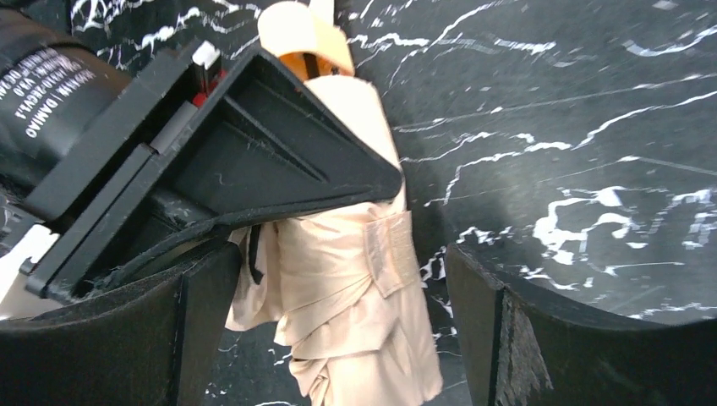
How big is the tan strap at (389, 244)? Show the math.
Real size ≈ 2.9 cm
Endpoints: (385, 218), (397, 289)
Apparent size = √((397 - 385)² + (289 - 218)²) = 72 px
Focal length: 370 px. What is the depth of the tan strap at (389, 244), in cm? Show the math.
Depth = focal length × real size / apparent size = 370 × 2.9 / 72 = 14.9 cm
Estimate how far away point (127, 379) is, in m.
0.076
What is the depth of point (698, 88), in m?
0.160
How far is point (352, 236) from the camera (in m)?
0.143
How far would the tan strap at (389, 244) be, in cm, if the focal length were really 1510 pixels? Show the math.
Depth = focal length × real size / apparent size = 1510 × 2.9 / 72 = 60.8 cm
